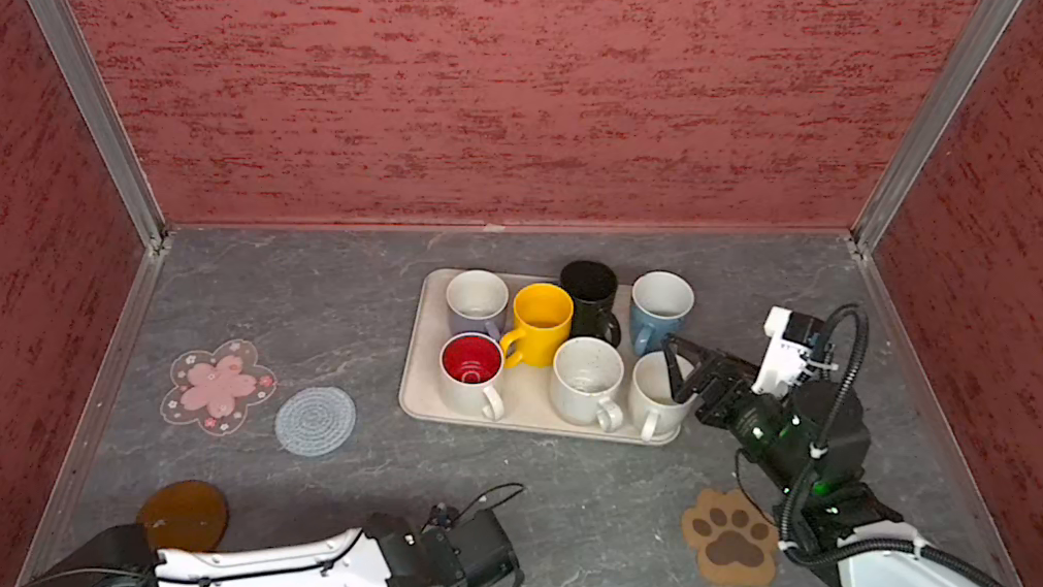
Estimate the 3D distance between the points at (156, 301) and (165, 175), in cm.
20.3
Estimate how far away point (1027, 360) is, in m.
0.928
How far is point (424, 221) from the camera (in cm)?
127.2
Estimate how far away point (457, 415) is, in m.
1.006
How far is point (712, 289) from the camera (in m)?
1.169
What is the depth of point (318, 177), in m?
1.192
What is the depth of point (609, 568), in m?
0.892
